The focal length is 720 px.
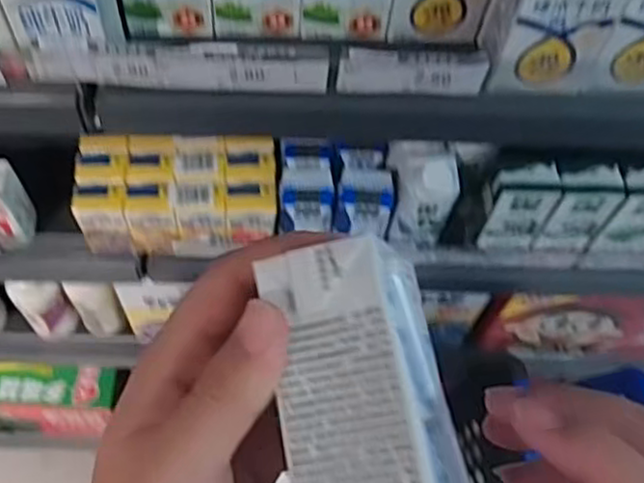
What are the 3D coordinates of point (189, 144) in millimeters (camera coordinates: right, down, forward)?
(-134, -98, 713)

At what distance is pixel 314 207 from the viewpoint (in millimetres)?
674

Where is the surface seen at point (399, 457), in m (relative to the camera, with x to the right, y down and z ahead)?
(0.022, 0.061, 0.210)

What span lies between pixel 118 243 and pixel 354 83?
32.8 cm

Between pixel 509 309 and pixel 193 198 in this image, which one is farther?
pixel 509 309

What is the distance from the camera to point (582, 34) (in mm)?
485

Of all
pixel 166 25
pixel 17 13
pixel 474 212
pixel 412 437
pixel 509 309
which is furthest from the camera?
pixel 509 309

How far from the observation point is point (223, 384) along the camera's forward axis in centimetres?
21.5

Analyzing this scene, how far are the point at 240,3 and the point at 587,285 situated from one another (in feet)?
1.643

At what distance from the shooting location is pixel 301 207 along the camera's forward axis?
0.673m

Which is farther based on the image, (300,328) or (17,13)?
(17,13)

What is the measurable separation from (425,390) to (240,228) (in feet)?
1.604

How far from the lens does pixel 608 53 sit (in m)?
0.502

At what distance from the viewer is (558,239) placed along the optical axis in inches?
28.54

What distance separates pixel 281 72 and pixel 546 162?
0.985ft

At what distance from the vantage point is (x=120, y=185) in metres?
0.682

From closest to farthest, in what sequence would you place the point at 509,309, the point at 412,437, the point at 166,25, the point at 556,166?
the point at 412,437, the point at 166,25, the point at 556,166, the point at 509,309

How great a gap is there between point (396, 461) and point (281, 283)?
0.063 m

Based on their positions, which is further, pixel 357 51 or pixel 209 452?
pixel 357 51

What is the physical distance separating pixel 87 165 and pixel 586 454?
0.581m

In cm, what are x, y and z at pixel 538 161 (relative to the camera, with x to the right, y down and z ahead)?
(19.9, -7.5, 69.1)

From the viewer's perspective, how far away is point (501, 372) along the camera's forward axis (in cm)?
91.5

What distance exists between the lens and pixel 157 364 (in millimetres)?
239
